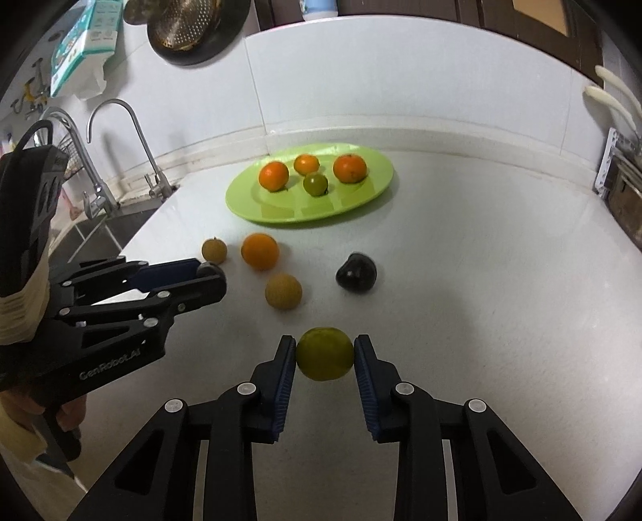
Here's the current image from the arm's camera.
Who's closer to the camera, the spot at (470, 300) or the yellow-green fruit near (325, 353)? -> yellow-green fruit near (325, 353)
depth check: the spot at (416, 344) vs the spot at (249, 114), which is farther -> spot at (249, 114)
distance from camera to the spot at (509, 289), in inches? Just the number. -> 6
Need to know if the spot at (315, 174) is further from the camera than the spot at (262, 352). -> Yes.
